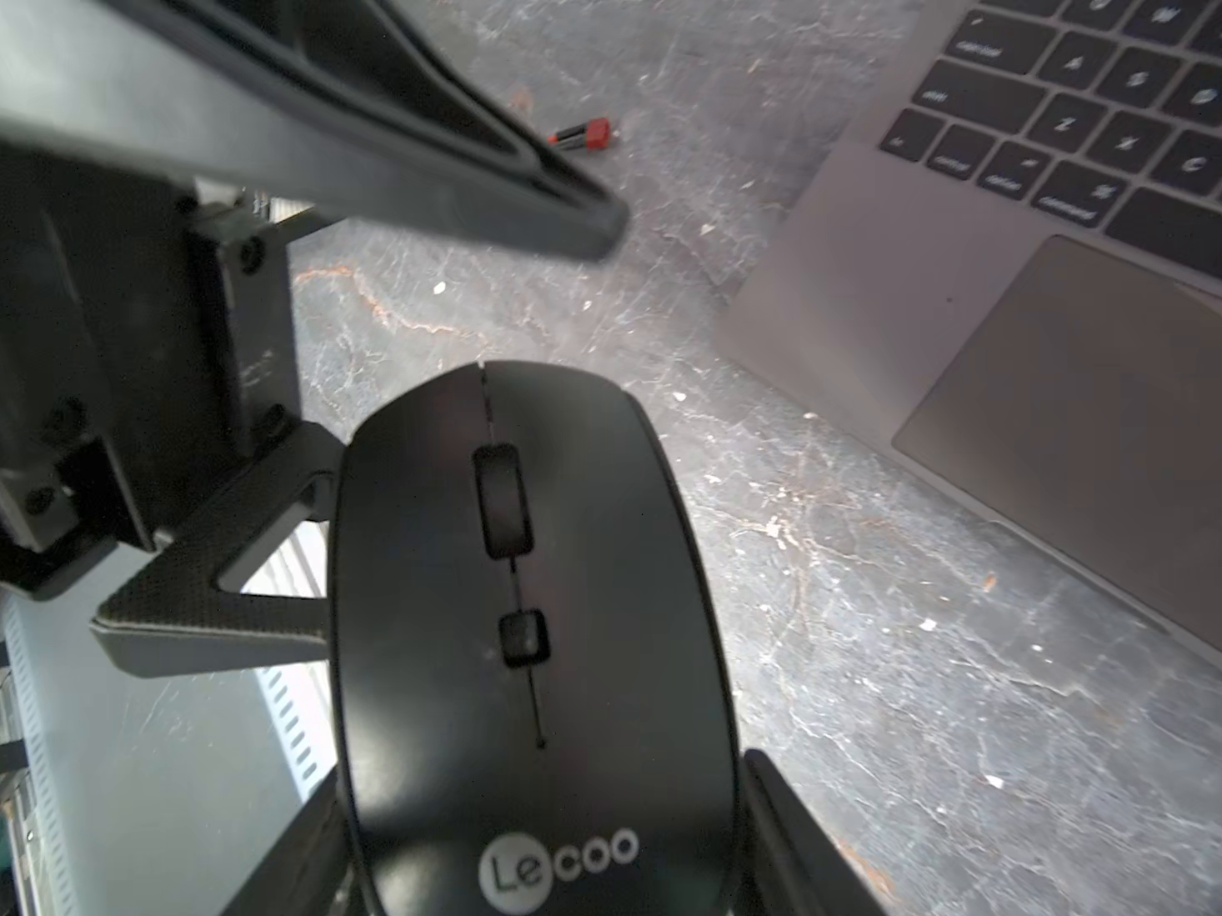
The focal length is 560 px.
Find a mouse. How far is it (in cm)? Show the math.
Position in the image: (535, 723)
Edge pixels: (332, 699), (726, 668)
Span in pixels = √((726 − 332)² + (699 − 668)²) = 395 px
Real span ≈ 5.4 cm
Distance from the camera = focal length × real span / span in pixels = 560 × 5.4 / 395 = 7.7 cm
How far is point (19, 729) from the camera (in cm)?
60.8
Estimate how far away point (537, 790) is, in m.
0.071
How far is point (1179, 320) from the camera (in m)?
0.186
